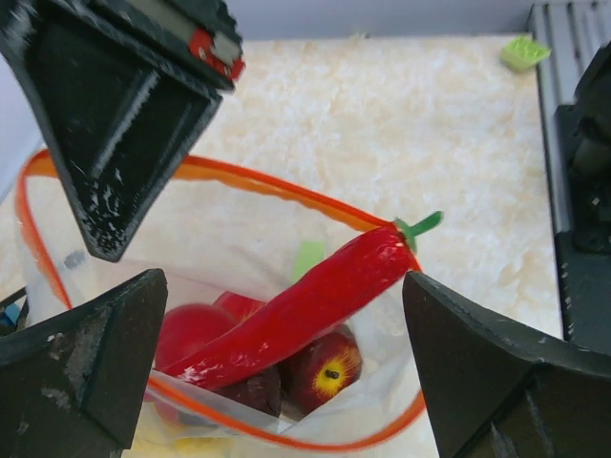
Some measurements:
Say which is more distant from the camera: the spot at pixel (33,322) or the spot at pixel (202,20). spot at pixel (33,322)
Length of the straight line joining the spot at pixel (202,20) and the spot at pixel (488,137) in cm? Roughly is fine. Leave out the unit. 46
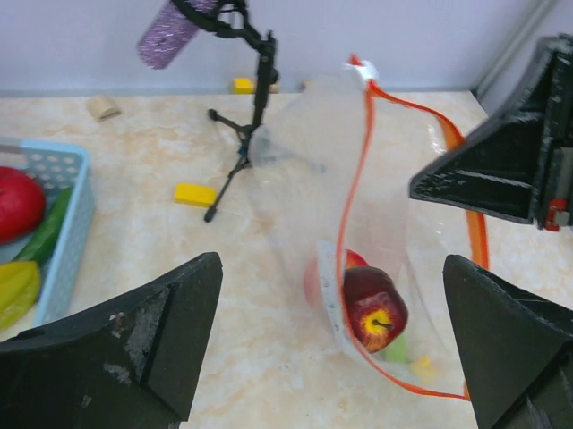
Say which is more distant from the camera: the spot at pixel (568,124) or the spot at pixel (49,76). spot at pixel (49,76)
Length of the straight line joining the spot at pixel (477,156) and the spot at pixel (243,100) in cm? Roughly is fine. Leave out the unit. 49
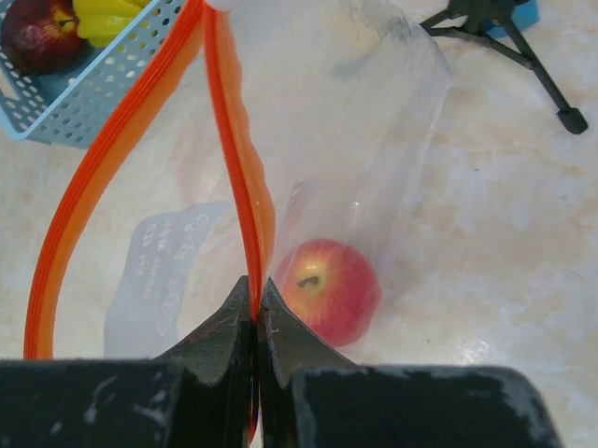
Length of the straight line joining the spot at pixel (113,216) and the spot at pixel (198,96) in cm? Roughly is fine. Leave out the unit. 15
